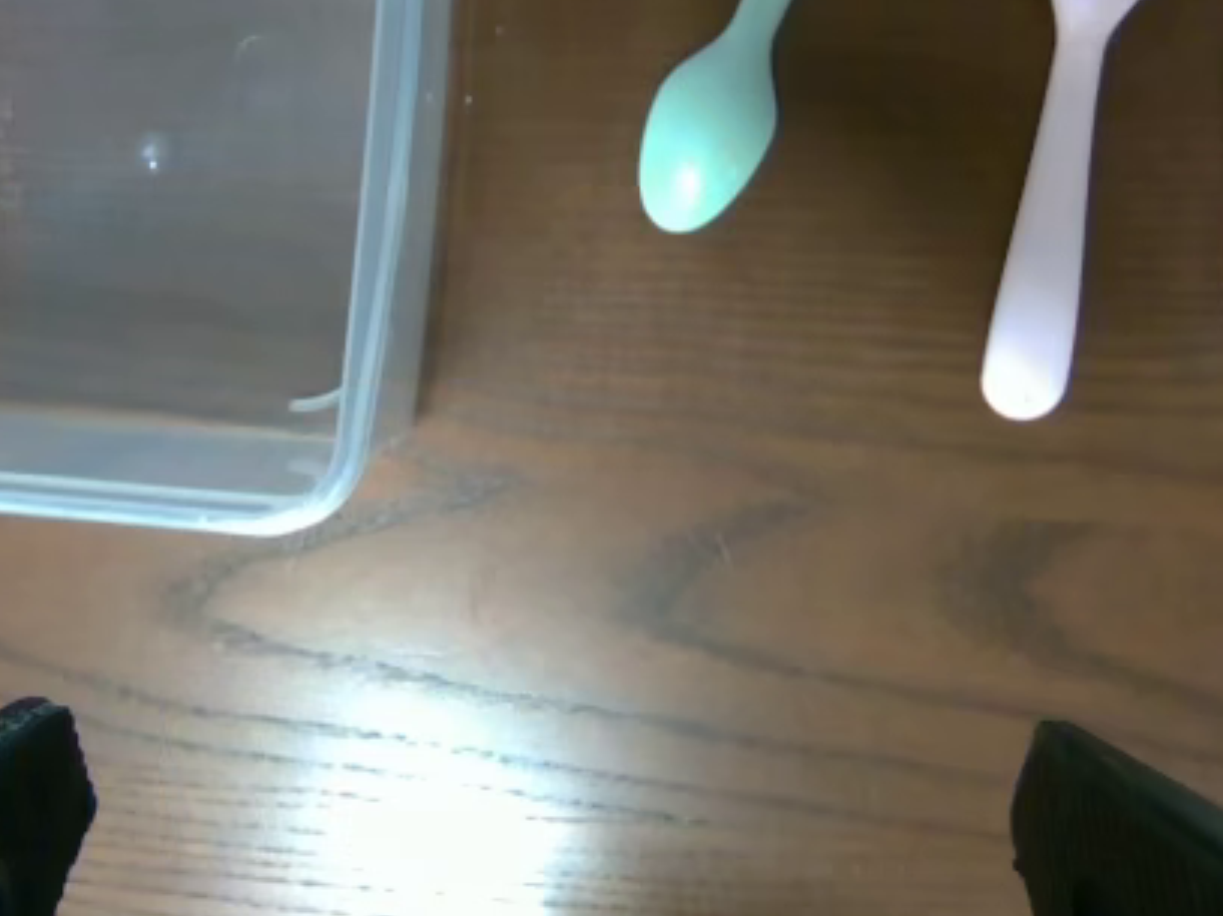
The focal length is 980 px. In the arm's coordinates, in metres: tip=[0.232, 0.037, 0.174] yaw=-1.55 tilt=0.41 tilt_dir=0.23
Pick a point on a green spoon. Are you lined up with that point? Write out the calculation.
Green spoon: at (713, 109)
Spot straight below the gripper: (598, 539)
Gap right in the image ~ 0.030 m
Gap up in the image ~ 0.117 m
Image right, in the arm's axes = (cos(yaw), sin(yaw)) = (cos(-1.55), sin(-1.55)) = (0.021, -1.000)
Image up, in the arm's axes = (-sin(yaw), cos(yaw)) = (1.000, 0.021)
Move = gap right * image right + gap up * image up = 0.030 * (0.021, -1.000) + 0.117 * (1.000, 0.021) = (0.118, -0.028) m
Goal = tip + move = (0.232, 0.037) + (0.118, -0.028) = (0.350, 0.009) m
Distance to move = sqrt(0.118**2 + (-0.028)**2) = 0.121 m
Lined up (within 0.02 m)? 0.121 >= 0.02, so no
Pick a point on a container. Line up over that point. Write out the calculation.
Container: at (13, 181)
Spot straight below the gripper: (598, 539)
Gap right in the image ~ -0.177 m
Gap up in the image ~ 0.106 m
Image right, in the arm's axes = (cos(yaw), sin(yaw)) = (cos(-1.55), sin(-1.55)) = (0.021, -1.000)
Image up, in the arm's axes = (-sin(yaw), cos(yaw)) = (1.000, 0.021)
Move = gap right * image right + gap up * image up = -0.177 * (0.021, -1.000) + 0.106 * (1.000, 0.021) = (0.102, 0.179) m
Goal = tip + move = (0.232, 0.037) + (0.102, 0.179) = (0.334, 0.216) m
Distance to move = sqrt(0.102**2 + 0.179**2) = 0.206 m
Lined up before moving (within 0.02 m)? 0.206 >= 0.02, so no
